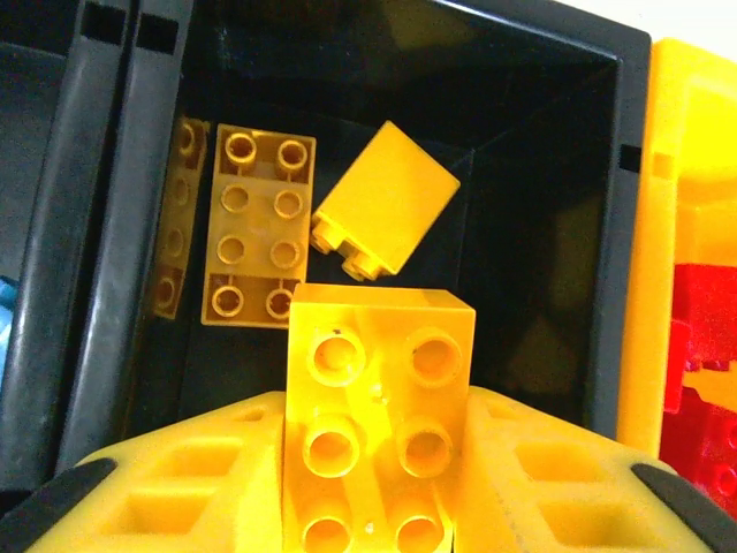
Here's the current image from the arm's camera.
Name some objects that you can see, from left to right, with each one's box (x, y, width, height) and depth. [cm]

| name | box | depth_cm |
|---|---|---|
| black plastic bin | [0, 0, 129, 512] | 15.0 |
| black plastic bin | [56, 0, 593, 470] | 14.1 |
| red toy brick | [660, 387, 77, 131] | 15.7 |
| red toy brick | [663, 320, 29, 94] | 15.5 |
| red toy brick | [671, 264, 66, 106] | 17.4 |

